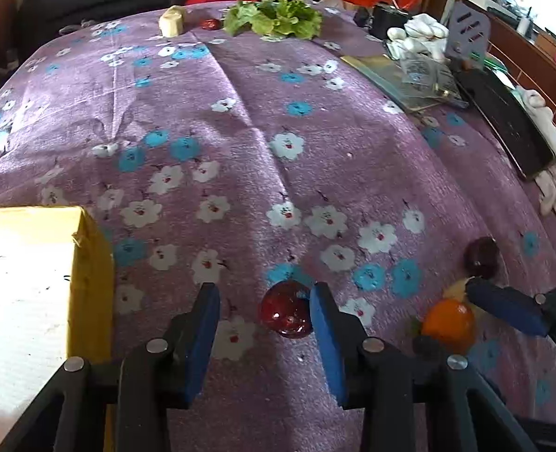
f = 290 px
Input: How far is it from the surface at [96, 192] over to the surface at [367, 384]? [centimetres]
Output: 19.0 cm.
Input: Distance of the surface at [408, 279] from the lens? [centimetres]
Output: 15.8 cm.
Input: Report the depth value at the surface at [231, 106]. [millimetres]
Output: 221 mm.
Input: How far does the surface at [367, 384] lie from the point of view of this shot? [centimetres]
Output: 6.4 cm.
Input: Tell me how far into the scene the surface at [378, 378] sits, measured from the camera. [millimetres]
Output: 63 mm.
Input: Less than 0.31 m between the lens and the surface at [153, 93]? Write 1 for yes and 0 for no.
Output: 1
